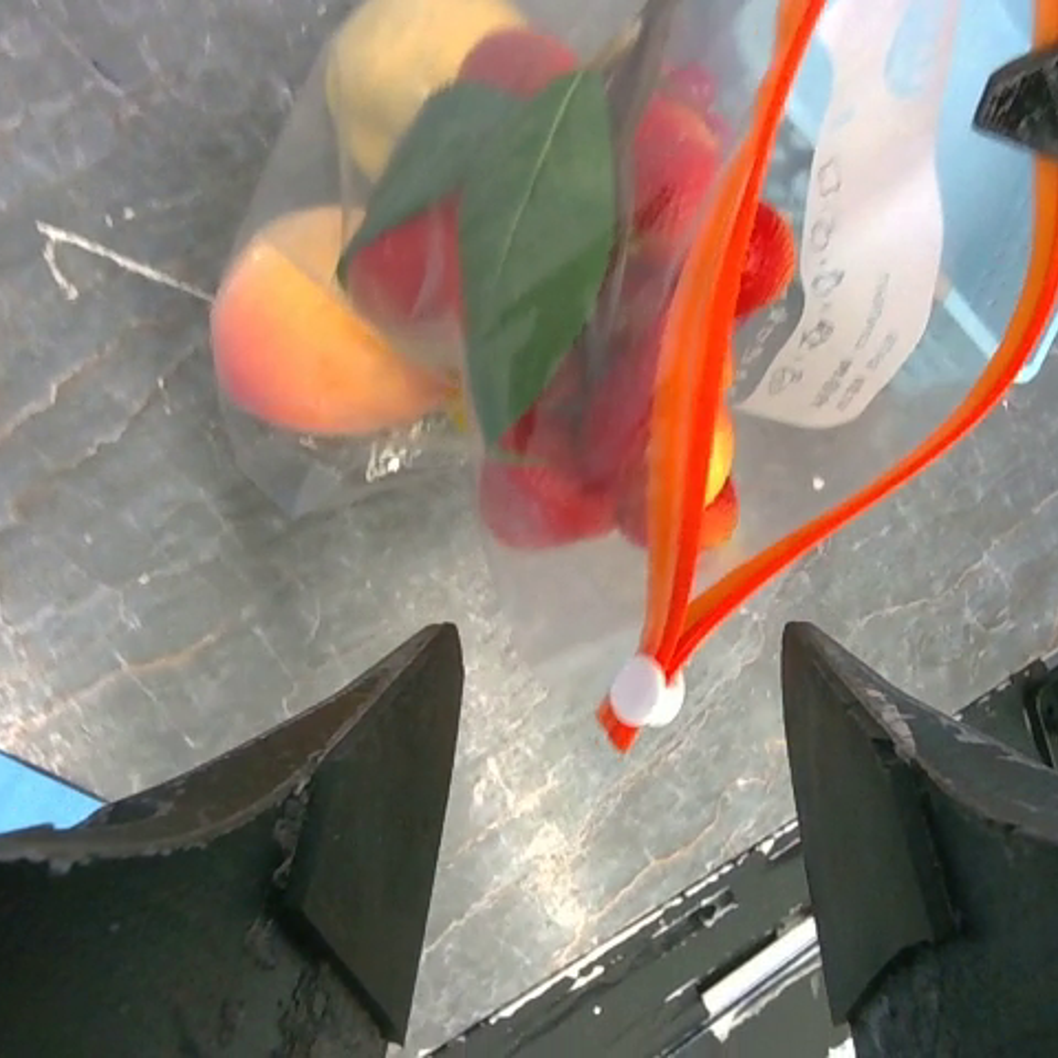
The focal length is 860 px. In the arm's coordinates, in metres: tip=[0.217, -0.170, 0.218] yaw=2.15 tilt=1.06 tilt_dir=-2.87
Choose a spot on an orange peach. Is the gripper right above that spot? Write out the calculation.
Orange peach: pixel (300, 362)
Going straight down, the gripper lands at: (368, 628)
Error right in the picture ≈ -0.037 m
Error up in the picture ≈ 0.078 m
Picture right, in the arm's axes = (cos(yaw), sin(yaw)) = (cos(2.15), sin(2.15)) = (-0.547, 0.837)
Picture up, in the arm's axes = (-sin(yaw), cos(yaw)) = (-0.837, -0.547)
Move = error right × picture right + error up × picture up = -0.037 × (-0.547, 0.837) + 0.078 × (-0.837, -0.547) = (-0.045, -0.074) m
Target = tip + move = (0.217, -0.170) + (-0.045, -0.074) = (0.172, -0.244) m
Distance to move = √((-0.045)² + (-0.074)²) = 0.087 m
Lined up (within 0.02 m)? 0.087 ≥ 0.02, so no
